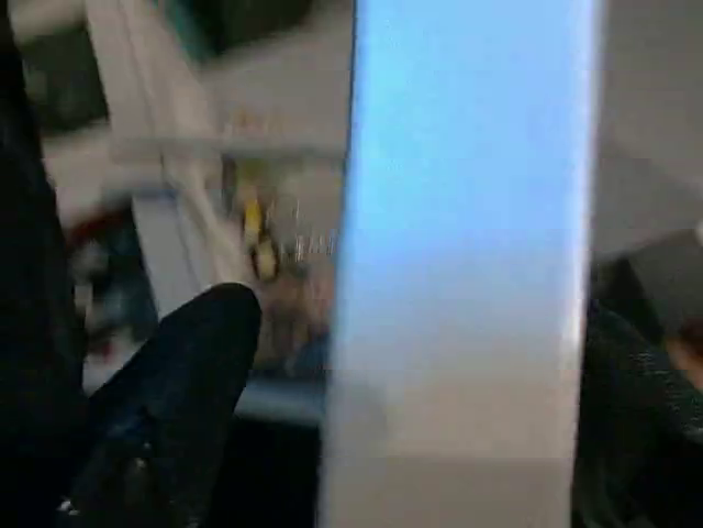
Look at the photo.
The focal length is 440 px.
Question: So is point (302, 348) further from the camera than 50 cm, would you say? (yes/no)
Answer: yes

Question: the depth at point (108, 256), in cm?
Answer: 90.5 cm

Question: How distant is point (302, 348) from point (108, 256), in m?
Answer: 0.457 m

